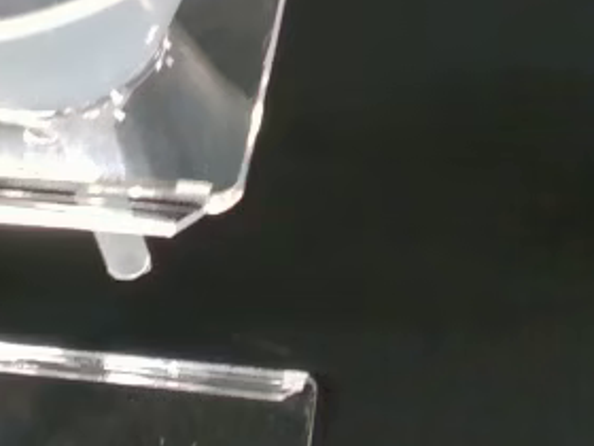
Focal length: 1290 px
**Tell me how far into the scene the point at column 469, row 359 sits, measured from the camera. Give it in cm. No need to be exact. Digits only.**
41

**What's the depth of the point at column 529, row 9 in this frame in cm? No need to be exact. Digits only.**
53

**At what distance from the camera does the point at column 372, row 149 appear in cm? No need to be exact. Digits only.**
48

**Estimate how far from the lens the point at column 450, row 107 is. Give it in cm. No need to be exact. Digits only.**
49

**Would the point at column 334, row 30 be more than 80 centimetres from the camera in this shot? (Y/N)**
N

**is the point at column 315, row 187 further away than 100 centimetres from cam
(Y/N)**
N

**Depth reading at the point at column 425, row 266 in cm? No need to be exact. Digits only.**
44

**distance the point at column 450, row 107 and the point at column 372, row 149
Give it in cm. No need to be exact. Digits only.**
4

